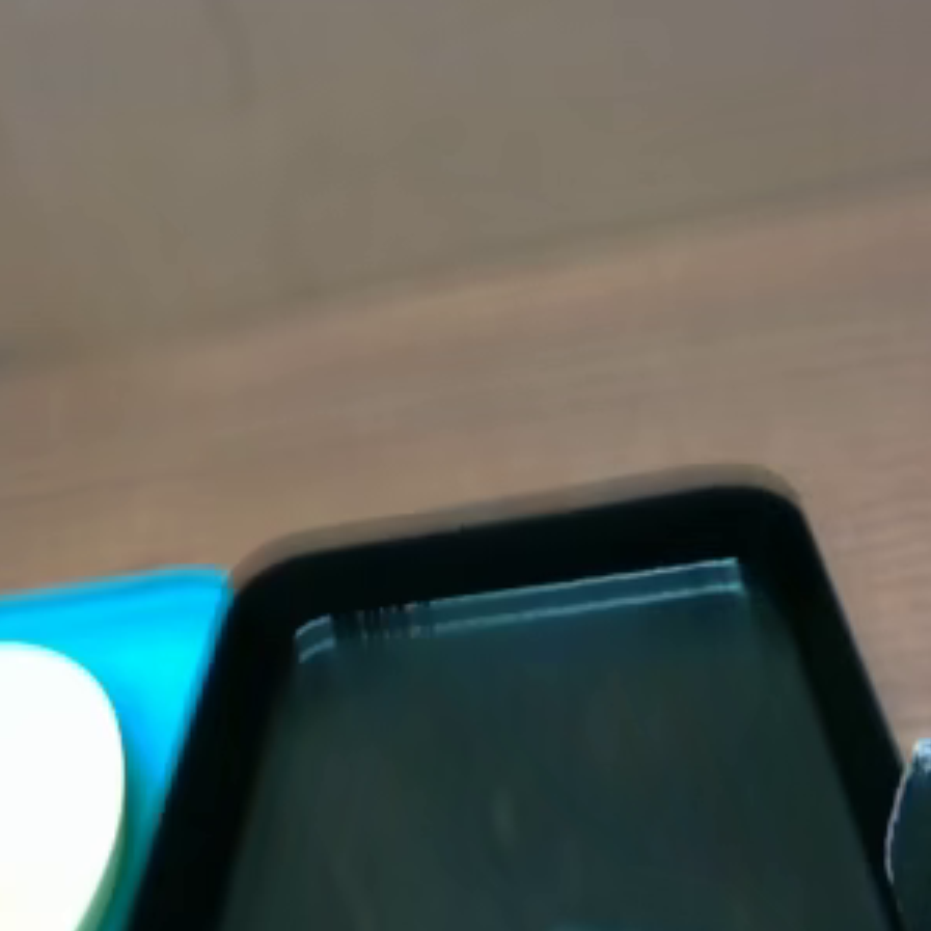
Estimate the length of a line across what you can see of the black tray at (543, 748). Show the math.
True size: about 19.1 cm
Edges: (188, 736), (888, 736)
Size in the image = 888 - 188 = 700 px
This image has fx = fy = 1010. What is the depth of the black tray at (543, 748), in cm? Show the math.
Distance from the camera = focal length * true size / size in the image = 1010 * 19.1 / 700 = 27.6 cm
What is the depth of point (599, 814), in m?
0.28
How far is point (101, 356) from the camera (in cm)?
67.9
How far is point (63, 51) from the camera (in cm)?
57.0
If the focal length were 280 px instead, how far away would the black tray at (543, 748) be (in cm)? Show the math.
Distance from the camera = focal length * true size / size in the image = 280 * 19.1 / 700 = 7.6 cm
